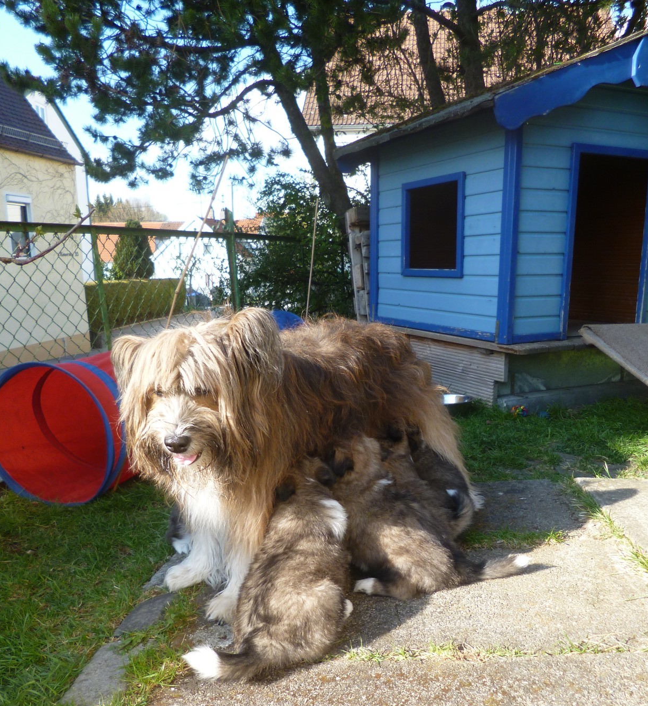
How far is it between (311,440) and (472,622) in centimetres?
111

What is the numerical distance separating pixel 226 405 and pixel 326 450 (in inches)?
31.2

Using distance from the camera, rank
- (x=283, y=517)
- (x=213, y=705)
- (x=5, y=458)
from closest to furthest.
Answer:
(x=213, y=705) → (x=283, y=517) → (x=5, y=458)

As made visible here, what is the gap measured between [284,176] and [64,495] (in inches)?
269

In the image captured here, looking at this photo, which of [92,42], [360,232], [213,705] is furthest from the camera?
[360,232]

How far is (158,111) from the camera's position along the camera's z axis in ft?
23.2

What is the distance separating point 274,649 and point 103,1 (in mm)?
6768

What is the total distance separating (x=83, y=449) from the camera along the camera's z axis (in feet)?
15.2

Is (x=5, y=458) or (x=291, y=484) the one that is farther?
(x=5, y=458)

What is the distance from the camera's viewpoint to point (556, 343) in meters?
5.75

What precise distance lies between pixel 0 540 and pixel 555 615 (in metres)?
3.22

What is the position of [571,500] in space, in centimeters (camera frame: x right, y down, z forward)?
(163, 97, 379)

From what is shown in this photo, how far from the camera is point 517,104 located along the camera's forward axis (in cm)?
503

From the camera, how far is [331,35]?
6.96m

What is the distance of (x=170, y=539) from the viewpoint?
338cm

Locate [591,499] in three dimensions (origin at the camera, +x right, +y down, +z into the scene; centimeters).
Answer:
(171, 93, 369)

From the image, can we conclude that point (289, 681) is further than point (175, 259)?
No

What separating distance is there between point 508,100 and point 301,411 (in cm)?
372

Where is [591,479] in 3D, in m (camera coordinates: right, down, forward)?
(1.94, 0.91, 4.18)

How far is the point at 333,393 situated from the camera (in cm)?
301

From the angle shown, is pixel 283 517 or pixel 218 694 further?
pixel 283 517

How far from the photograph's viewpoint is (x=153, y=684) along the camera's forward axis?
226cm

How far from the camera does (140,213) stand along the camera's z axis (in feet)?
110
